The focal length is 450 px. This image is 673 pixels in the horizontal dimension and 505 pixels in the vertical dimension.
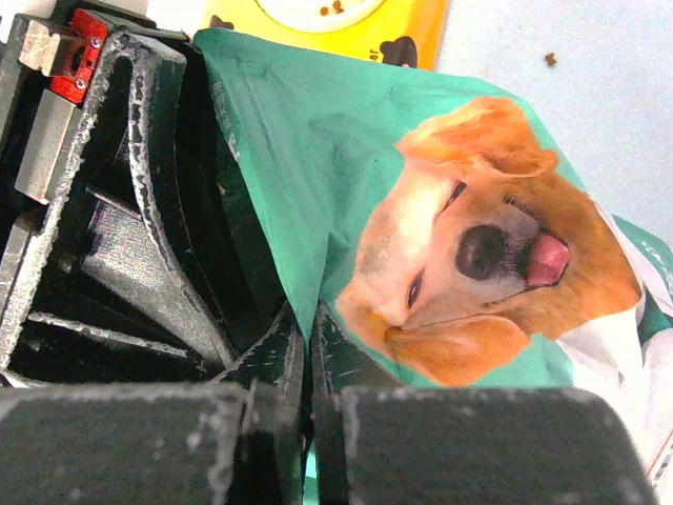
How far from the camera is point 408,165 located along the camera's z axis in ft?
0.528

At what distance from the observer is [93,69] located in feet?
0.310

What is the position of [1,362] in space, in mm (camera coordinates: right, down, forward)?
(-88, 29, 113)

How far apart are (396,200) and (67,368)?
0.379 feet

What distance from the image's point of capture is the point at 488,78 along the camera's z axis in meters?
0.398

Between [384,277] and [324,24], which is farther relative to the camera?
[324,24]

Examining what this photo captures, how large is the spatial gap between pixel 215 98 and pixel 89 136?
0.046 m

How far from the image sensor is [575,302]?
180 millimetres

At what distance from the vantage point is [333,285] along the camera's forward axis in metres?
0.139

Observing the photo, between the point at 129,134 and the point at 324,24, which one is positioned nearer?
the point at 129,134

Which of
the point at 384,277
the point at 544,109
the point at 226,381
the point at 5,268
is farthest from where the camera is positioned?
the point at 544,109

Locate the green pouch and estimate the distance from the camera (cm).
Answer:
[450,242], 16.3 cm

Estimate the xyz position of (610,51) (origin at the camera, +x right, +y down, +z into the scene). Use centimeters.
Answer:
(23.2, -17.1, 39.4)

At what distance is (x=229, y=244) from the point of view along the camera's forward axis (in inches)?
5.42

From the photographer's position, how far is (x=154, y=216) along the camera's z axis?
0.105 m

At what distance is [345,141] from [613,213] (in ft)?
1.062

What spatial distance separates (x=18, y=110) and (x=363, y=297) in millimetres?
106

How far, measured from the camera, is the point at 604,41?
0.395m
